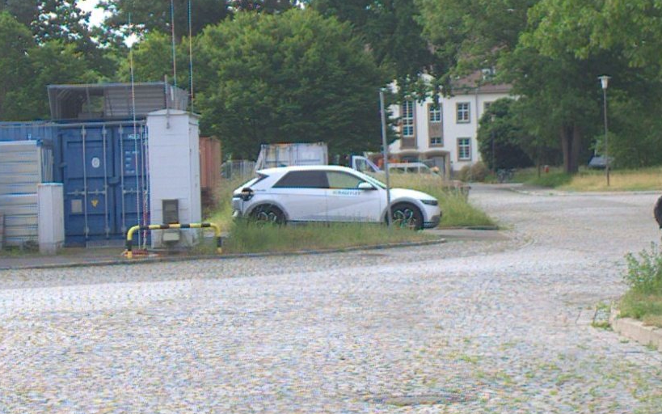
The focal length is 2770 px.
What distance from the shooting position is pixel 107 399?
19298 mm

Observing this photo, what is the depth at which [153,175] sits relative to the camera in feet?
185

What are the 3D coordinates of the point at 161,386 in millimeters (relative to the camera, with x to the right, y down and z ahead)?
(-1258, 1319, 20509)

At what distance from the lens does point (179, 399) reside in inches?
753

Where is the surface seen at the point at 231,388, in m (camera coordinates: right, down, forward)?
(-0.71, 1.29, 19.86)

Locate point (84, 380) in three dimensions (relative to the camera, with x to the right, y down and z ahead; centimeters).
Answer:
(-188, 131, 2107)

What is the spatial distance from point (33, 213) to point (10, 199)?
239 cm

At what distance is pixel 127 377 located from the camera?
848 inches

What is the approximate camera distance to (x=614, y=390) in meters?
19.4

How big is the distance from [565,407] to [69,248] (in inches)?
1365

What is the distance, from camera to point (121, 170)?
5635 cm

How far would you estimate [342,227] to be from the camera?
54641 mm

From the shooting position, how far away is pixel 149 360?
23587 mm

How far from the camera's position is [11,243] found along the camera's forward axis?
2046 inches
